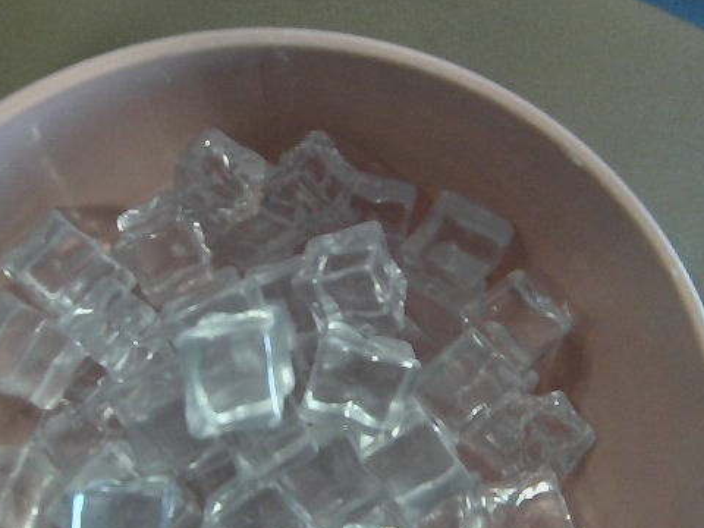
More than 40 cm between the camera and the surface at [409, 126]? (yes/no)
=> no
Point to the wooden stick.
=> not in frame
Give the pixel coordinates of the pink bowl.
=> [622, 305]
